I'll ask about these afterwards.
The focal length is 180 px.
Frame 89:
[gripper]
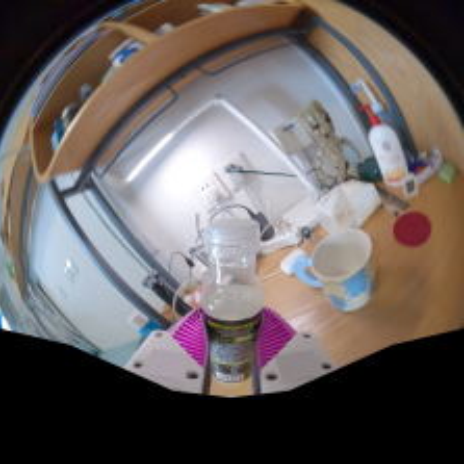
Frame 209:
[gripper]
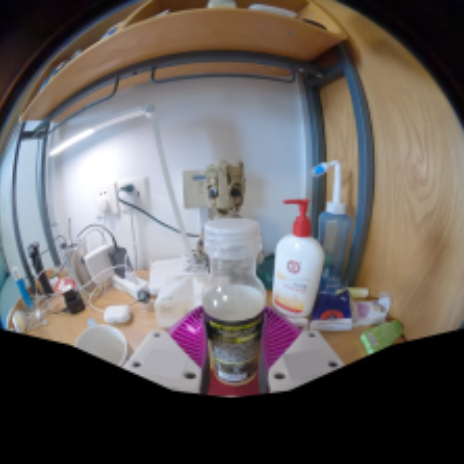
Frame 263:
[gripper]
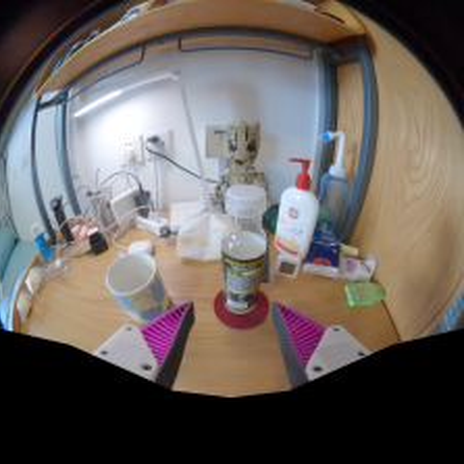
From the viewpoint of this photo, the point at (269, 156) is 48.7 cm away.
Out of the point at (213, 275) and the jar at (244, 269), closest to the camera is the jar at (244, 269).
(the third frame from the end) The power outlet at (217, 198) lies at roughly 69.3 cm from the camera.
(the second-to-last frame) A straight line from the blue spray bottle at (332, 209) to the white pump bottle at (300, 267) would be 14.6 cm long.
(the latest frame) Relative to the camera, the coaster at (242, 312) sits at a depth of 27.2 cm.
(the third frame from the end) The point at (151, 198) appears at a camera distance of 68.4 cm.
